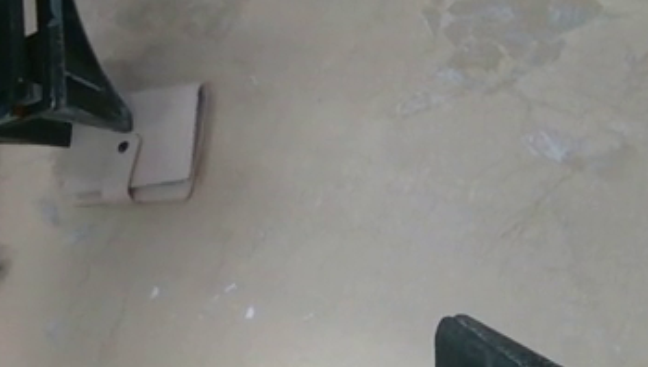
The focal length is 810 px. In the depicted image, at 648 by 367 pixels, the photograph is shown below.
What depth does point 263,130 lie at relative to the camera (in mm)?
508

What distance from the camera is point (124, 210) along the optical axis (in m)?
0.529

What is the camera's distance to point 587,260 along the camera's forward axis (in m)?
0.397

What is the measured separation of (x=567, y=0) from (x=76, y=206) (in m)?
0.334

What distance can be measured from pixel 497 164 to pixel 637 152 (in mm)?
65

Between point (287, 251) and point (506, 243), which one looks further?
point (287, 251)

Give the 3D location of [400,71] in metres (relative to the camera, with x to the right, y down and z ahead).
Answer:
(0.042, -0.064, 0.484)

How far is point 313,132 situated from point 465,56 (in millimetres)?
95

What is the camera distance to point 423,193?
446 millimetres

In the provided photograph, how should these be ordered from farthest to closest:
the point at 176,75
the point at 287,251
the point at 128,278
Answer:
the point at 176,75
the point at 128,278
the point at 287,251

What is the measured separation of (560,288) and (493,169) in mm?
73

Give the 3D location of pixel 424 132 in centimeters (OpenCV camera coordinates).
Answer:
(5.3, -2.7, 46.1)

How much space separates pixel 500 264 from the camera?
413 millimetres

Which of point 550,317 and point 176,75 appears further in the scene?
point 176,75

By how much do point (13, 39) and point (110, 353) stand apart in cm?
19.9

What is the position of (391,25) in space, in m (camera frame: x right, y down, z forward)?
(0.038, -0.093, 0.500)

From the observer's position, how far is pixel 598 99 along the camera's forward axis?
42.8cm

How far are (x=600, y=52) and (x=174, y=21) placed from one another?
11.39 inches

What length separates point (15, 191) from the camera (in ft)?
1.913

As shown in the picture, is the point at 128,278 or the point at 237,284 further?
the point at 128,278

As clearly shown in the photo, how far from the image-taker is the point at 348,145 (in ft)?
1.568

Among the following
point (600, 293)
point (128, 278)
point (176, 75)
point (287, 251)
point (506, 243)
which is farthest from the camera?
point (176, 75)

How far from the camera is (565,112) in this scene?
1.418 feet
